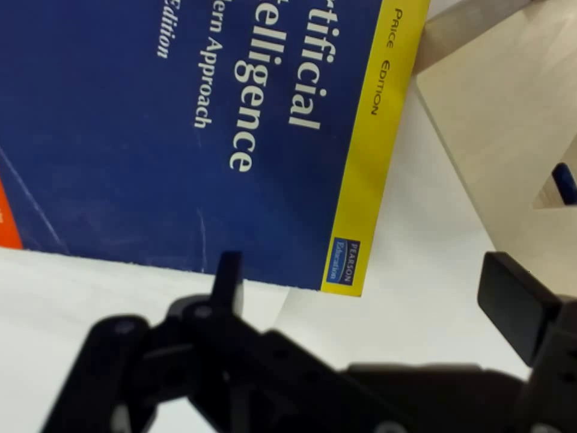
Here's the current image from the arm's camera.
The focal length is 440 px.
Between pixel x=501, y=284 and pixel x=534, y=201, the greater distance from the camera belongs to pixel x=534, y=201.
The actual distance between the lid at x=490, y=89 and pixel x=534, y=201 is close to 5 cm.
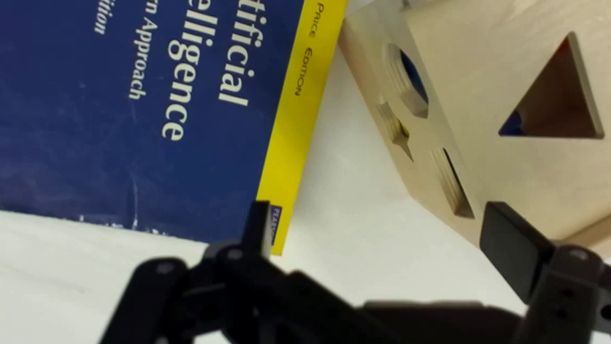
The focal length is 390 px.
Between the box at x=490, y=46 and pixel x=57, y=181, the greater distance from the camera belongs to pixel x=57, y=181.
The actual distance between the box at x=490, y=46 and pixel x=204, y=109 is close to 15 cm.
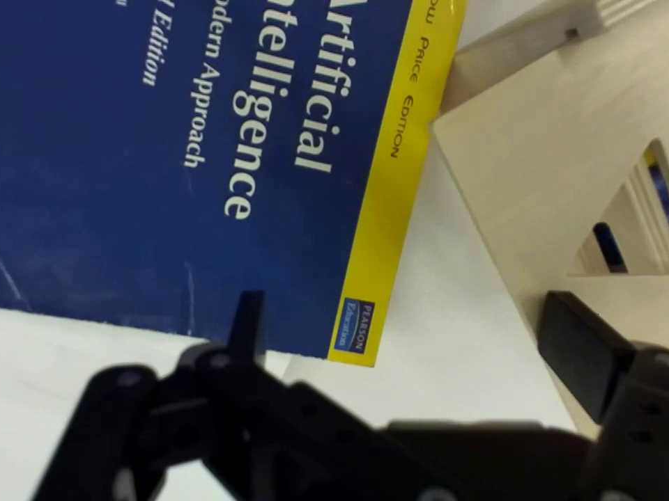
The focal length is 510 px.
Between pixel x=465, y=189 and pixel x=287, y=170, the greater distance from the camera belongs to pixel x=287, y=170.
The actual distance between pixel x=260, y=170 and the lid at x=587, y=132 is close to 13 cm.
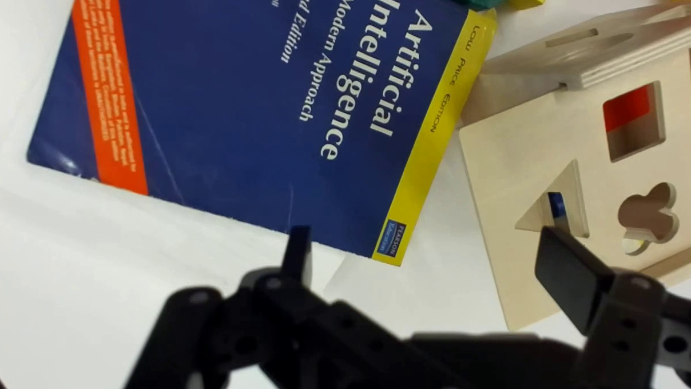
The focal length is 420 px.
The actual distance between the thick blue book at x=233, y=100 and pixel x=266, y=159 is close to 4 cm.
